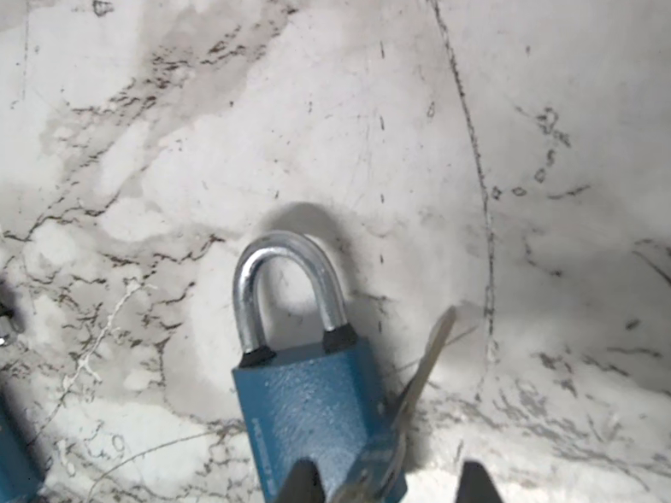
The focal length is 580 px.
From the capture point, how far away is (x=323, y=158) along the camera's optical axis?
138mm

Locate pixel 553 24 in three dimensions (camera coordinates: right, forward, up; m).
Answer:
(0.043, 0.103, 0.042)

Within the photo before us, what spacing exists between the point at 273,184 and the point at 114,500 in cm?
12.1

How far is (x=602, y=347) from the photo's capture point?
0.367 ft

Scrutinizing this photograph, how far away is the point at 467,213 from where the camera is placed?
121 millimetres

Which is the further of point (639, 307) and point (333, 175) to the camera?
point (333, 175)

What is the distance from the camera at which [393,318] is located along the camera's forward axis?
0.447 feet

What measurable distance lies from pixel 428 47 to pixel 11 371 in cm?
19.1

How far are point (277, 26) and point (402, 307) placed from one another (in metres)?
0.070

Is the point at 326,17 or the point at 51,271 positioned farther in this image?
the point at 51,271

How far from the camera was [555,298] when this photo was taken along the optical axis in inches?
4.52

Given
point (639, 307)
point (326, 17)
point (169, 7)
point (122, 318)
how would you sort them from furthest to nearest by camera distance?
point (122, 318) > point (169, 7) > point (326, 17) > point (639, 307)

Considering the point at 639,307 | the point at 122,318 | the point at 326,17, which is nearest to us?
the point at 639,307

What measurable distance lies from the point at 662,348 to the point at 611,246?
20mm

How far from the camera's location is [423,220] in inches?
5.00

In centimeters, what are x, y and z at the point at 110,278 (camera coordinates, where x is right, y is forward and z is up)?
(-6.8, 18.8, -0.6)

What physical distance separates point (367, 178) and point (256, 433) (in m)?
0.064

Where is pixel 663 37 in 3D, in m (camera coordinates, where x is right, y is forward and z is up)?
(0.059, 0.094, 0.036)

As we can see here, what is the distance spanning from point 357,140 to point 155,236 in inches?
2.89

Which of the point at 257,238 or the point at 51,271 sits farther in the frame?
the point at 51,271

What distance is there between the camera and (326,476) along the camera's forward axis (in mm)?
137

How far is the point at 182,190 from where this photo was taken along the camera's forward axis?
0.165 meters

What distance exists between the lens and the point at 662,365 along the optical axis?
10.6cm
